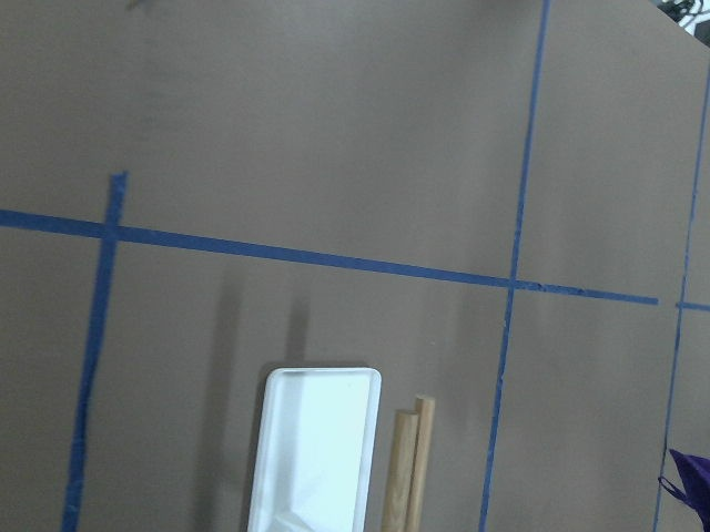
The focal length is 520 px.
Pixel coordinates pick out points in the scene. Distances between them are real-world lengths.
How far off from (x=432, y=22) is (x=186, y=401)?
0.400m

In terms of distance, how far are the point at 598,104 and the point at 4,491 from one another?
2.282ft

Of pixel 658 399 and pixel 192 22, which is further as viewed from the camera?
pixel 658 399

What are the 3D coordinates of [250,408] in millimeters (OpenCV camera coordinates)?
(-84, 111, 411)

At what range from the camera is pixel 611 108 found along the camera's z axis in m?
0.648

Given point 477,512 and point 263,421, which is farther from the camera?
point 477,512

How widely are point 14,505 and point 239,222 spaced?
238 millimetres

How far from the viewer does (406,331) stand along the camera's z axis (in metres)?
0.492

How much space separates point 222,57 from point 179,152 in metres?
0.080

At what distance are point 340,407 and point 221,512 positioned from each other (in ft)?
0.410

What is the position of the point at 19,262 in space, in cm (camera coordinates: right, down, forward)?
(-21.1, -0.4, 32.2)

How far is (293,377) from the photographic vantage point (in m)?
0.428

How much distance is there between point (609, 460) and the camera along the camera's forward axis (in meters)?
0.691

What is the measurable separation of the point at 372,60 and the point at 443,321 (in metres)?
0.255

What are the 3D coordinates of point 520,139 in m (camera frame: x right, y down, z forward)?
(0.180, -0.141, 0.561)

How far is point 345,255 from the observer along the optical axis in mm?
451

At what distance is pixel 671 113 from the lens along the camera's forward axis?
0.725m

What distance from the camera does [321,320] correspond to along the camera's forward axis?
1.446 feet

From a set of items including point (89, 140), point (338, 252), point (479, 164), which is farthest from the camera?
point (479, 164)

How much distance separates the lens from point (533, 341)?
0.592 metres

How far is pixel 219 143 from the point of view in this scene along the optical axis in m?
0.385

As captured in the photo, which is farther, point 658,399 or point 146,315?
point 658,399

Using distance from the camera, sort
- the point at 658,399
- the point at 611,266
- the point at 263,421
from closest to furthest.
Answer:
the point at 263,421, the point at 611,266, the point at 658,399
